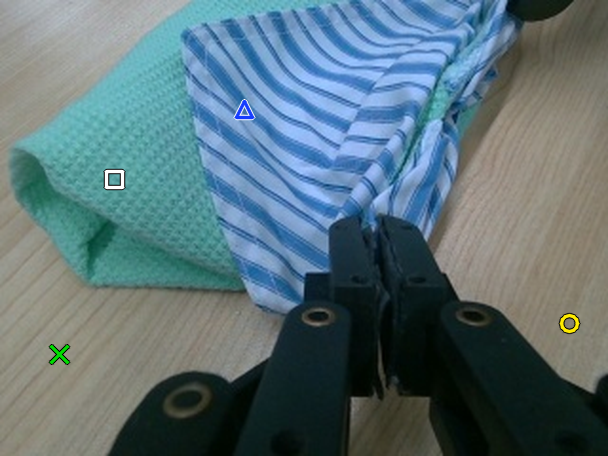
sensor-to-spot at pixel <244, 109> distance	5.0 inches.
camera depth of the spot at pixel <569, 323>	4.2 inches.
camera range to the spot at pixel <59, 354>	4.9 inches.
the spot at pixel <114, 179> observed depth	4.6 inches.
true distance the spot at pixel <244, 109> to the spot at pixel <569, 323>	4.4 inches.
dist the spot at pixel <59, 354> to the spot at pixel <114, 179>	2.2 inches.
